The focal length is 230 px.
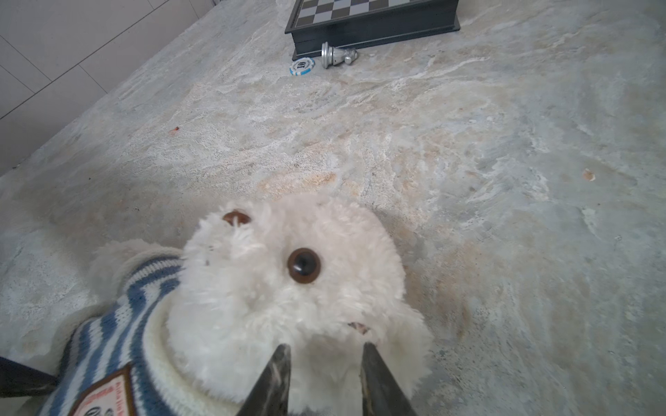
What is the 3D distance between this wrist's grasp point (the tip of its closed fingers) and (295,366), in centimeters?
1.2

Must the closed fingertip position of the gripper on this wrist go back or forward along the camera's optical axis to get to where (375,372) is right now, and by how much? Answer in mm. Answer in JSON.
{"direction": "back", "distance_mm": 18}

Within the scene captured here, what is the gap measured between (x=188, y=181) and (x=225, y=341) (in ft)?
0.835

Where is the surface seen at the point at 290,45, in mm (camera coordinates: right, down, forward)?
(-53, -296, 414)

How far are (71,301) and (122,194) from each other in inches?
5.29

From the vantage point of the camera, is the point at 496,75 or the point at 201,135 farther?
the point at 201,135

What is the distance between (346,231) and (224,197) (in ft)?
0.630

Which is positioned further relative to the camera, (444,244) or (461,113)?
(461,113)

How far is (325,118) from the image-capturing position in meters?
0.301

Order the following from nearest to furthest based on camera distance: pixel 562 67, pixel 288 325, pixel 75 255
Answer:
pixel 288 325 → pixel 562 67 → pixel 75 255

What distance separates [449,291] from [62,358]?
0.834ft

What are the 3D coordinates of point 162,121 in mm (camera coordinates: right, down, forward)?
(-264, -160, 389)

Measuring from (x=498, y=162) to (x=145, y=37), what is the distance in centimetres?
78.4

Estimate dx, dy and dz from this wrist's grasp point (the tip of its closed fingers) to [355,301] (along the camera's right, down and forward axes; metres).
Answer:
(0.017, -0.017, 0.015)

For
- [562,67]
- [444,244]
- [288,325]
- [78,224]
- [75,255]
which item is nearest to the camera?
[288,325]

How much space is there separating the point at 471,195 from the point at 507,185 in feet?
0.101

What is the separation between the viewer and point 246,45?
18.00 inches

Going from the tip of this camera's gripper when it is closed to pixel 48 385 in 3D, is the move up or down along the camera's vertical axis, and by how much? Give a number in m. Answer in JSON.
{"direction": "down", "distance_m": 0.028}

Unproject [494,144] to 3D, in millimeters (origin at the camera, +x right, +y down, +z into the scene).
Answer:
(169, -72, 227)

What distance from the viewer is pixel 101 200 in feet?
1.063

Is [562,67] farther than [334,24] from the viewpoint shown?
No

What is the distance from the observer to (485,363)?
0.152 m

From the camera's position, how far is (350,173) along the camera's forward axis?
0.249m

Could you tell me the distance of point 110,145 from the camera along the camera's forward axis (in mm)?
392

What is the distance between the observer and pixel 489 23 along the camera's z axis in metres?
0.319

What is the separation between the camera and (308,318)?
0.104 meters

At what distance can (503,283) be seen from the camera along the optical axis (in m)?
0.171
